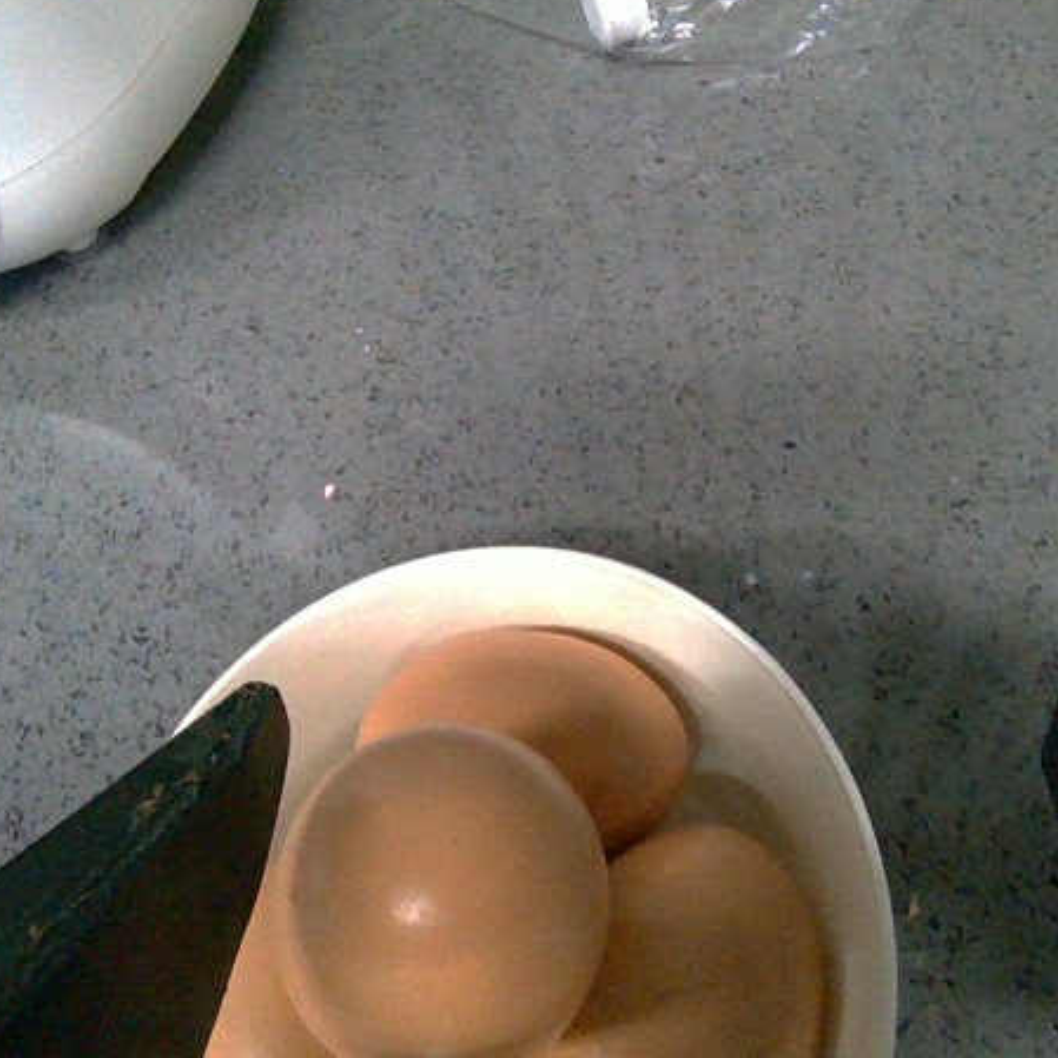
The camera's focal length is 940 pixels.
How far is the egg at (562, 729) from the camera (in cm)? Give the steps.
Real size ~ 5.2 cm
Edges: (405, 662), (682, 781)
Apparent size = sqrt((682 - 405)**2 + (781 - 662)**2) = 301 px
Depth = focal length * real size / apparent size = 940 * 5.2 / 301 = 16.2 cm
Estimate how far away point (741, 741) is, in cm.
15.1
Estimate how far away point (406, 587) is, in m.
0.164
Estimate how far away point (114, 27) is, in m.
0.260
